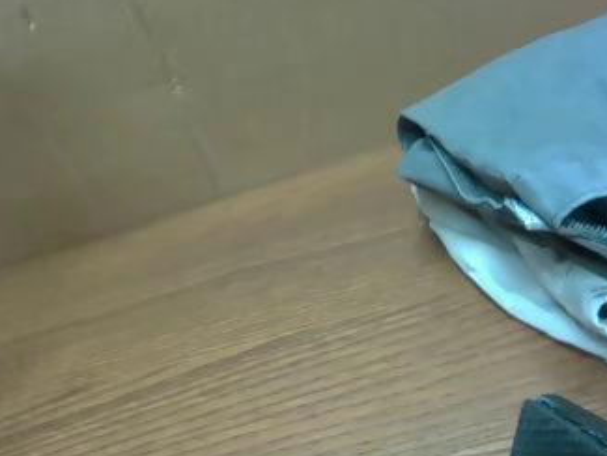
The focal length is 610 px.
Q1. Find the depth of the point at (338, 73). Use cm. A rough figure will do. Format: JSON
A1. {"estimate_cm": 58}

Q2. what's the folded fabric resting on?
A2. it's on a brown wood-grain surface.

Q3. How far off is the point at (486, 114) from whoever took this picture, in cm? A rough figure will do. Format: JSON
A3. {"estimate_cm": 36}

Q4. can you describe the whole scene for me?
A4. a folded grey-blue fabric item with a pale underside and what looks like a zipper sits on a brown wood-grain surface, at the right side of the view. behind it is a plain brownish upright surface with a few marks on it. a bit of something dark pokes in at the bottom right corner.

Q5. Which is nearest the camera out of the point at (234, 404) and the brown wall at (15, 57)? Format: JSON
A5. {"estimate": "point at (234, 404)"}

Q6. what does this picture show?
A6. it shows a wood-grain surface with some folded grey-blue and whitish material on the right and a plain brownish backdrop behind.

